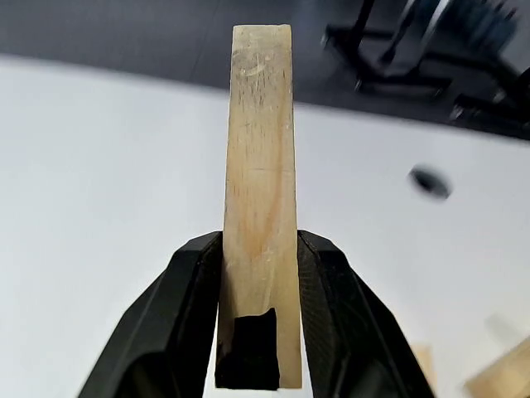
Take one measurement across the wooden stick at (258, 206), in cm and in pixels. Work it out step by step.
True span ≈ 2.7 cm
Opposite edges: (225, 206), (295, 206)
Span in the image = 295 − 225 = 70 px
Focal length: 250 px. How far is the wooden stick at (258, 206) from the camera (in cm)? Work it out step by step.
Depth = focal length × true span ÷ span in the image = 250 × 2.7 ÷ 70 = 9.6 cm
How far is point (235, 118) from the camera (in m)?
0.112
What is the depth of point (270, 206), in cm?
9.7
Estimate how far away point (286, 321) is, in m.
0.084
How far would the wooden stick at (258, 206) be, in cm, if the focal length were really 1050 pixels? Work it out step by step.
Depth = focal length × true span ÷ span in the image = 1050 × 2.7 ÷ 70 = 40.5 cm
